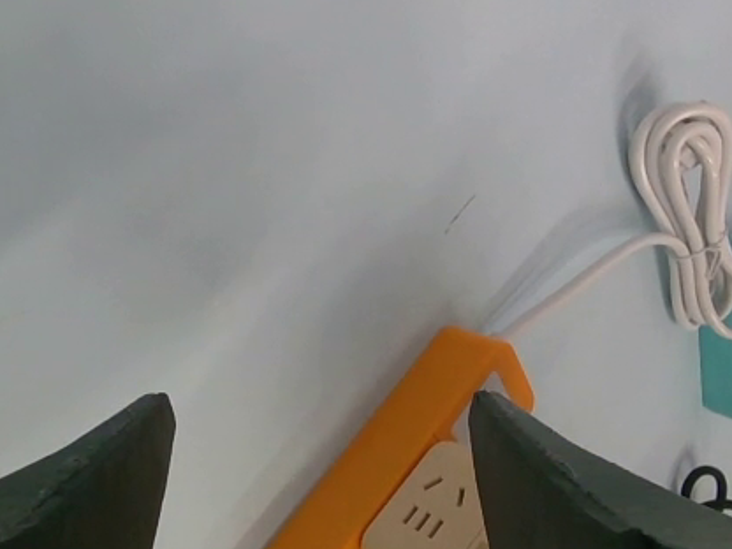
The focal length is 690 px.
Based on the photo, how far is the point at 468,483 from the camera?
0.829ft

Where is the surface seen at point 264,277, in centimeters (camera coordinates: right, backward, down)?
(-3.6, -24.1, 0.1)

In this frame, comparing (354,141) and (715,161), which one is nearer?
(354,141)

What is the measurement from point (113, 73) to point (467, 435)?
7.52 inches

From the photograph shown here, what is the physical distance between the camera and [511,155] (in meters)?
0.326

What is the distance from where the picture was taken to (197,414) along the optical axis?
23.0cm

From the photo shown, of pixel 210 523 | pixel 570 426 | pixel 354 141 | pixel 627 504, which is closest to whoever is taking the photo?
pixel 627 504

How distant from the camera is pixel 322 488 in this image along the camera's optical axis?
27.2 centimetres

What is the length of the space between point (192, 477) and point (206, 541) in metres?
0.027

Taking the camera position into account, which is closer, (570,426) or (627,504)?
(627,504)

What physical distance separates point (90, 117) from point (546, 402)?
28.2 centimetres

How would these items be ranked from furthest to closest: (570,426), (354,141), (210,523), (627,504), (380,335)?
(570,426) > (380,335) > (354,141) > (210,523) > (627,504)

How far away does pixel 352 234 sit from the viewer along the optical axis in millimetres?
266

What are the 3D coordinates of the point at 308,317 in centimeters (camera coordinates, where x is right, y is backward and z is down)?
(-2.2, -25.7, 1.6)

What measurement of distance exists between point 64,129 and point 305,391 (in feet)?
0.417

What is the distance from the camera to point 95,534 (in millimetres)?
97

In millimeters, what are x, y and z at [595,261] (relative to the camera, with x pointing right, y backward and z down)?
(127, -390, -7)

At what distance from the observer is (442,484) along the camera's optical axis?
256mm

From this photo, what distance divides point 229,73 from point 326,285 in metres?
0.084

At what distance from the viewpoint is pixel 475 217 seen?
31.4 cm

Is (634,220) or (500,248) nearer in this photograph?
(500,248)

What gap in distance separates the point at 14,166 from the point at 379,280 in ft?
0.470

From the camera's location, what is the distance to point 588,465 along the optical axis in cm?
10.1
